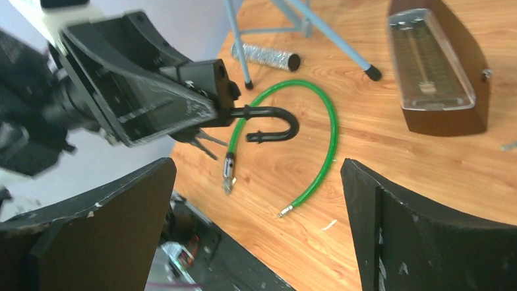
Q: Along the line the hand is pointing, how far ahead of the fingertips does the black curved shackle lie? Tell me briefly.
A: 0.070 m ahead.
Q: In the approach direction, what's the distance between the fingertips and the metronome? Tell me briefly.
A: That'd be 0.153 m.
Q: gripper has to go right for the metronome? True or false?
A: true
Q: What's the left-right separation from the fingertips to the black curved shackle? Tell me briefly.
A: About 0.008 m to the left.
